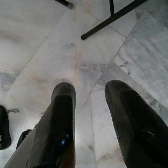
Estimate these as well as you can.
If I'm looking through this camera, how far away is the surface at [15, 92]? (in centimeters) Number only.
62.6
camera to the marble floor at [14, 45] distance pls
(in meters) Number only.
0.634
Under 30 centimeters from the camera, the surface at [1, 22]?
No
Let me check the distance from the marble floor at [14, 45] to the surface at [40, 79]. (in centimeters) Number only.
19.8
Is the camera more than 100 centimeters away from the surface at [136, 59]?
No
